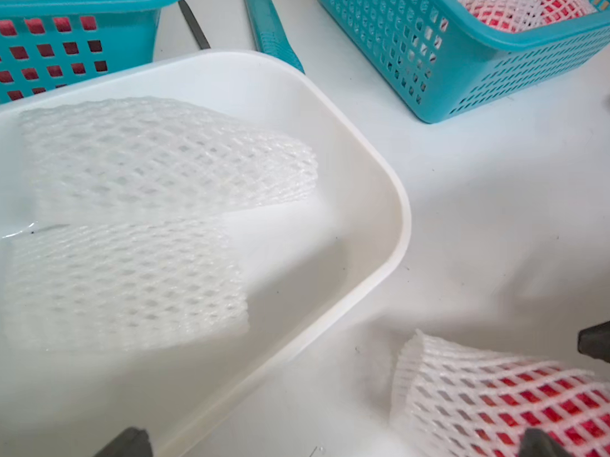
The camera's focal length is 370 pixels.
Tell me by how much pixel [271, 93] is farther from the camera than pixel [5, 366].
[A] 5.5 centimeters [B] 8.3 centimeters
Answer: A
What is the depth value of pixel [403, 163]?
[A] 64.5 centimeters [B] 30.1 centimeters
Answer: B
Could you check if pixel [565, 188] is closer to the camera than 60 centimeters?
[A] Yes [B] No
Answer: A
